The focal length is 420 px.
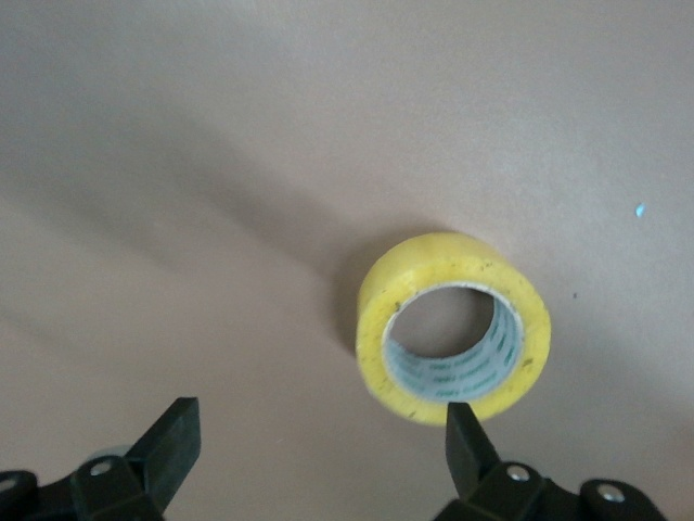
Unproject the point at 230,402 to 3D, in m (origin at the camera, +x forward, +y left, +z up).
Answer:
(0.308, 0.088, -0.101)

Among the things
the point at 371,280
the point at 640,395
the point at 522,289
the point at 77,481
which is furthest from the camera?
the point at 640,395

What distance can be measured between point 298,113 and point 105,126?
11.6 centimetres

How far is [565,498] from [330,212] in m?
0.194

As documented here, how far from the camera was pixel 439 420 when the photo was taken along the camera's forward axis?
0.249 m

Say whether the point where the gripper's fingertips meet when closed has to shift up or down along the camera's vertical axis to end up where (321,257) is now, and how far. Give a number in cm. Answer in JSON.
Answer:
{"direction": "up", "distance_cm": 6.7}

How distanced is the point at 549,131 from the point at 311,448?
0.896 ft

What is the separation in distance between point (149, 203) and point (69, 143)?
0.185 feet

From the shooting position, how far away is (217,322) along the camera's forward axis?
28.7 centimetres

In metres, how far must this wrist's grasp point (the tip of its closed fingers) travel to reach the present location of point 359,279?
0.124

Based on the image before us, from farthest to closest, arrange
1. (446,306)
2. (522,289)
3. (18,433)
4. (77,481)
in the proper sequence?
(18,433)
(446,306)
(522,289)
(77,481)

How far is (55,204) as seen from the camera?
263 millimetres

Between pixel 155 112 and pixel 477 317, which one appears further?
pixel 477 317

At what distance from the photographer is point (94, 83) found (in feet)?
0.786

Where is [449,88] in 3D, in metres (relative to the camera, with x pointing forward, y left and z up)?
(0.236, -0.056, 0.100)

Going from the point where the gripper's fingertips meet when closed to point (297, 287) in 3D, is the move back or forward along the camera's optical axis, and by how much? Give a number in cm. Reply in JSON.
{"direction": "forward", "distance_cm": 11.3}

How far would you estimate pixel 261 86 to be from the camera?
0.238m

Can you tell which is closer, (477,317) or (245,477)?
(477,317)

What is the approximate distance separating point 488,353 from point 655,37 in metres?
0.199

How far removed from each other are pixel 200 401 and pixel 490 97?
282 millimetres

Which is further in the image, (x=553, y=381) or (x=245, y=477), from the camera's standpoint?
(x=245, y=477)

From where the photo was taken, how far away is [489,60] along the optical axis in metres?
0.230

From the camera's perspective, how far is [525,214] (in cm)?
25.8

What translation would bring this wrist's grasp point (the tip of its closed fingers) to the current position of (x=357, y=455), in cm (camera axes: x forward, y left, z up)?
(15.8, -1.6, -8.4)

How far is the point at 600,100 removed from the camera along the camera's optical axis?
236 millimetres

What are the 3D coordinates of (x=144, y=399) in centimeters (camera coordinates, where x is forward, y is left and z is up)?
(31.0, 15.3, -10.0)

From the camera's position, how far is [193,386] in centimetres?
30.5
